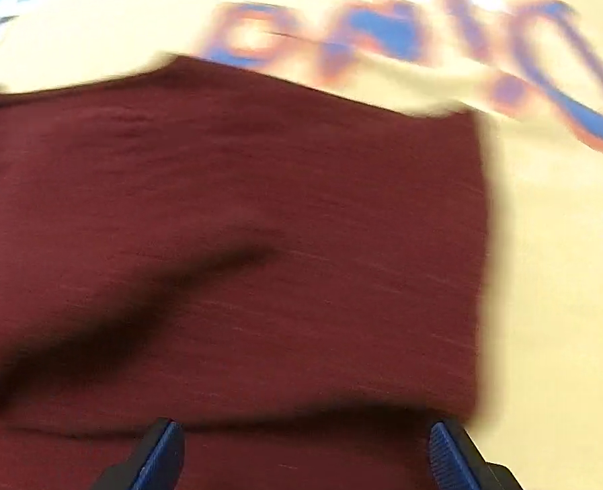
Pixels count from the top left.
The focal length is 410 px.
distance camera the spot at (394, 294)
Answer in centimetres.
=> 17.0
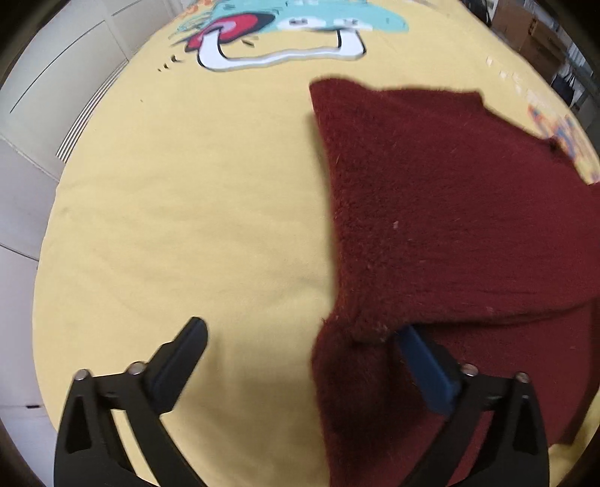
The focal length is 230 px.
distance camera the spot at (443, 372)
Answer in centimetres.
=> 6.4
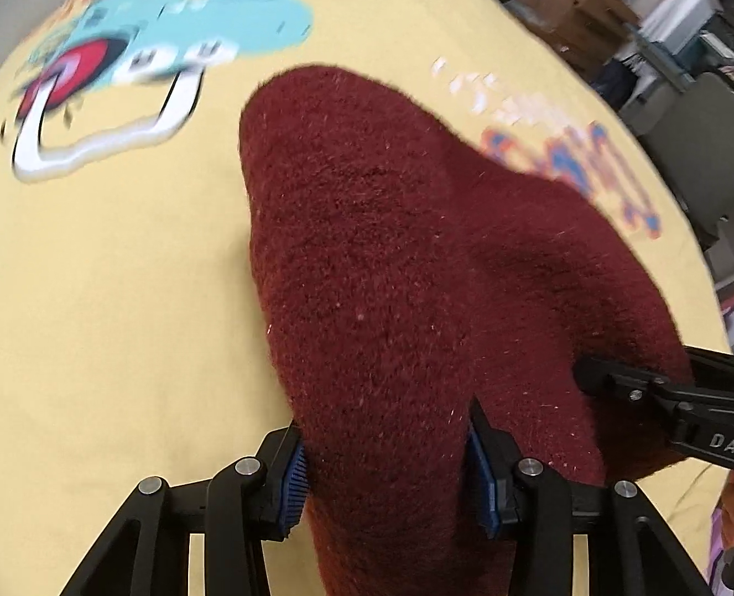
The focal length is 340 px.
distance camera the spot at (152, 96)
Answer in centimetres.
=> 25.3
